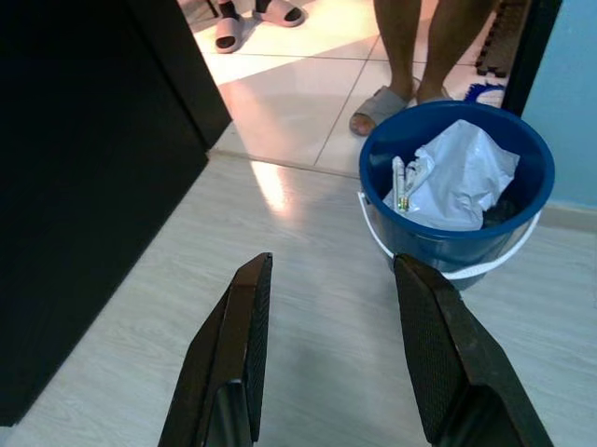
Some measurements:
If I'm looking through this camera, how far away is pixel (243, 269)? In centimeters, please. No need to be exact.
roughly 10 cm

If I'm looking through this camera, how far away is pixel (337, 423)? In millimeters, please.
roughly 681 mm

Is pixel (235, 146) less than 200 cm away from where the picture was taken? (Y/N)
Y

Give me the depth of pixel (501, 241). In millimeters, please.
roughly 543 mm

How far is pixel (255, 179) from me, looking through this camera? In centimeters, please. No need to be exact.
roughly 105 cm

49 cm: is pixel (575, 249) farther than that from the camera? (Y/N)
Y

